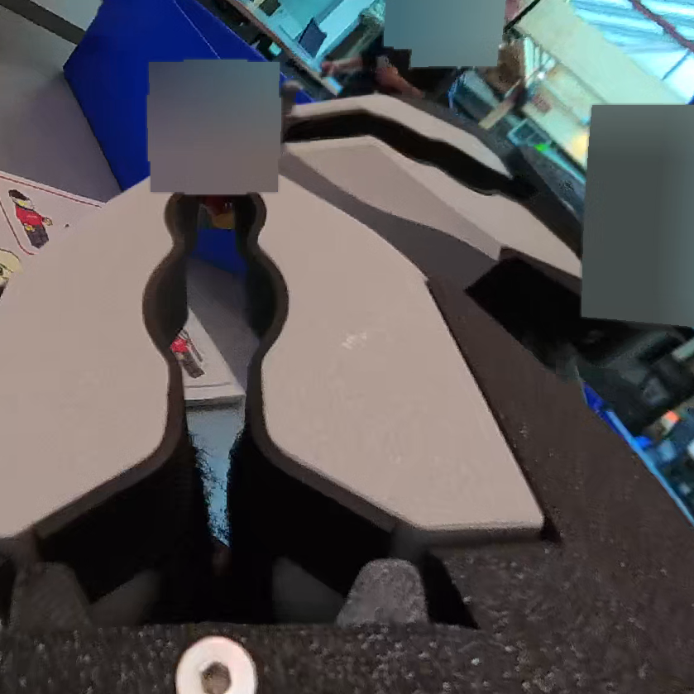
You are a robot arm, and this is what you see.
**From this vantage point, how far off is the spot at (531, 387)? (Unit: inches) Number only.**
3.4

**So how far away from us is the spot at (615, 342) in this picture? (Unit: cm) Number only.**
18.3

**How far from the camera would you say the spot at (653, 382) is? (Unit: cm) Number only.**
273.0

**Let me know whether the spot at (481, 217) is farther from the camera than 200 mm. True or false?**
False

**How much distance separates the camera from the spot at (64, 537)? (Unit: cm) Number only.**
6.5

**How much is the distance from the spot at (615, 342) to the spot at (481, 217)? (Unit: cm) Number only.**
4.9

